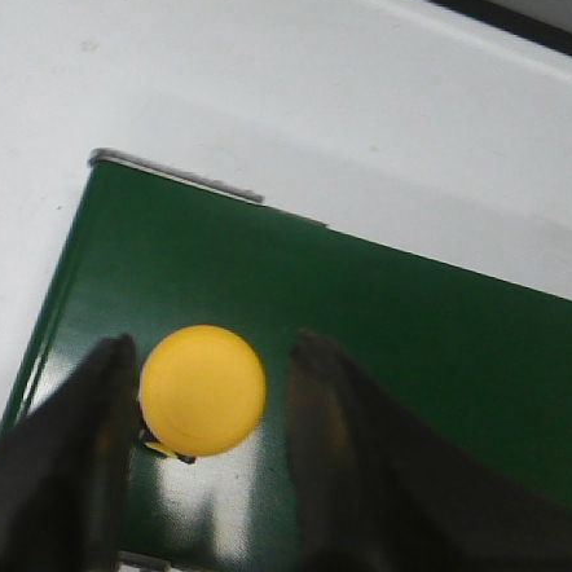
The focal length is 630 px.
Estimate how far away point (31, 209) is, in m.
0.334
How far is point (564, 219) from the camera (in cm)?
39.2
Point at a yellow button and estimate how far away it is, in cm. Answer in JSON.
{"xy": [203, 377], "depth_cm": 16.5}
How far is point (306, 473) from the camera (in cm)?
11.4
